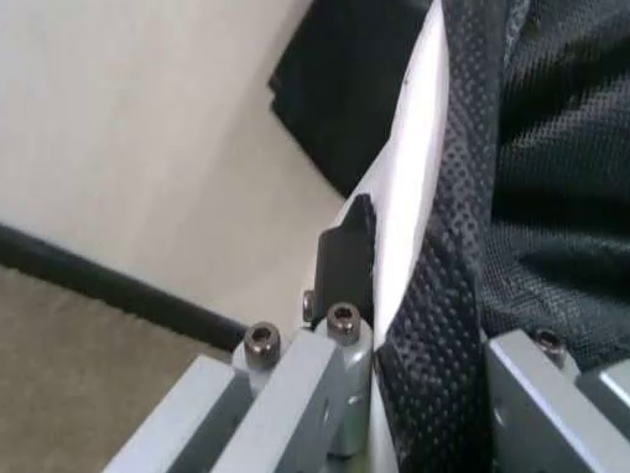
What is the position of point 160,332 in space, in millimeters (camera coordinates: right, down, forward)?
(-219, 102, 587)

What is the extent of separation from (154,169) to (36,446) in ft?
0.83

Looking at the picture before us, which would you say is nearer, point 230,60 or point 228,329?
point 230,60

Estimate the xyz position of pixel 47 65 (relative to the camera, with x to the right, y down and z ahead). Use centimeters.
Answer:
(-23.9, -11.5, 36.8)

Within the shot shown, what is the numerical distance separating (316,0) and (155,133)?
0.21 m

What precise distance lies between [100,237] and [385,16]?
388 mm

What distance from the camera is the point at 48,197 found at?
45.2cm

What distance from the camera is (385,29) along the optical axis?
28.3 centimetres

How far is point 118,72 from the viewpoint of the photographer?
0.38 m

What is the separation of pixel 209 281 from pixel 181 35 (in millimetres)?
266

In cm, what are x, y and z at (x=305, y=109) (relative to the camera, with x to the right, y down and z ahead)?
(-0.7, -7.7, 32.4)

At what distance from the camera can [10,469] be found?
1.400 feet

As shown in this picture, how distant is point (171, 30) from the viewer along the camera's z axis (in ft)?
1.17

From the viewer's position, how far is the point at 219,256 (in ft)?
1.73

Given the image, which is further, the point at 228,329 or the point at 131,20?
the point at 228,329

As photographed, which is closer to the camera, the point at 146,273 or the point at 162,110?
the point at 162,110

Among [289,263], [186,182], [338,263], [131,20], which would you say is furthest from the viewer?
[289,263]

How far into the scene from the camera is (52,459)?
1.478 ft

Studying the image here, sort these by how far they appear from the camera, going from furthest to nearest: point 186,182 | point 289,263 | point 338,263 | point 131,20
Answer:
point 289,263, point 186,182, point 131,20, point 338,263

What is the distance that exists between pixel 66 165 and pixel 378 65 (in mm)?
337

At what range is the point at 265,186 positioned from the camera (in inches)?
18.24

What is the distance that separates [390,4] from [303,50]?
0.07 meters

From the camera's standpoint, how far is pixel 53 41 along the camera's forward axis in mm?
356
